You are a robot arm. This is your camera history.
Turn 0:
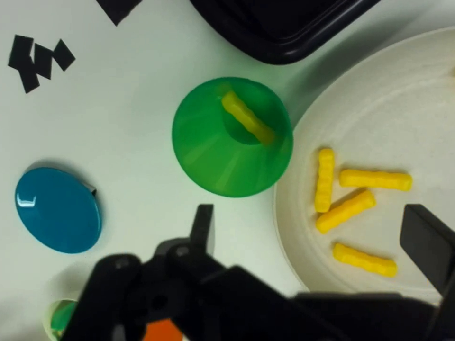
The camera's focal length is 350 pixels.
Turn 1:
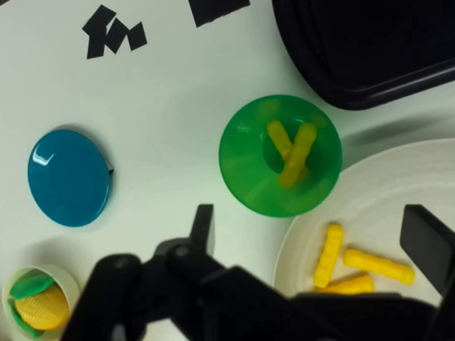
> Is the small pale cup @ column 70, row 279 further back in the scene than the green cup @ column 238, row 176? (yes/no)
Yes.
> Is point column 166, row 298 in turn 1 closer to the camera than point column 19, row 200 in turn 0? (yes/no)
Yes.
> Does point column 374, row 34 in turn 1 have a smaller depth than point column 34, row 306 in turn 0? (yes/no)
Yes.
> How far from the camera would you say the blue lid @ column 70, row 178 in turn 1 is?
0.353 metres.
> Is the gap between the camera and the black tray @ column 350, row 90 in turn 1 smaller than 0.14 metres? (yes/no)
No.
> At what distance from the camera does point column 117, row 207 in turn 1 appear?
0.349 metres.
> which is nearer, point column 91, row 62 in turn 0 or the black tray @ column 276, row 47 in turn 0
The black tray @ column 276, row 47 in turn 0.
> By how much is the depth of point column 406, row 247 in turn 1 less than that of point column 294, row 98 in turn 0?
0.123 metres.
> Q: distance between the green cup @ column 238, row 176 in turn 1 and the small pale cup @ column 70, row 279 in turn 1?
0.226 metres.
